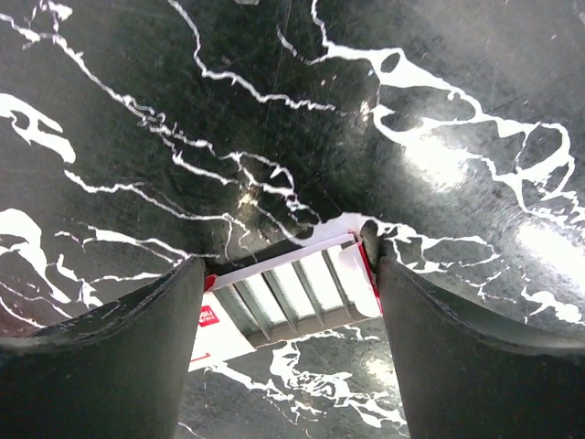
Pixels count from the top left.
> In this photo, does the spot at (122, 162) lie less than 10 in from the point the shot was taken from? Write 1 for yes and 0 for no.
1
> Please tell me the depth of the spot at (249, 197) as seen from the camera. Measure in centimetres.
Close to 13.8 cm.
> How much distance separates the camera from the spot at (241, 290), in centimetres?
15.3 cm, roughly.
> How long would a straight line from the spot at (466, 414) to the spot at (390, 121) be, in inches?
3.5 in or so.
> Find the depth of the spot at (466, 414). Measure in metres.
Roughly 0.075 m.
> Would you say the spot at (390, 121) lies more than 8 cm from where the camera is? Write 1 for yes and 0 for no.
1
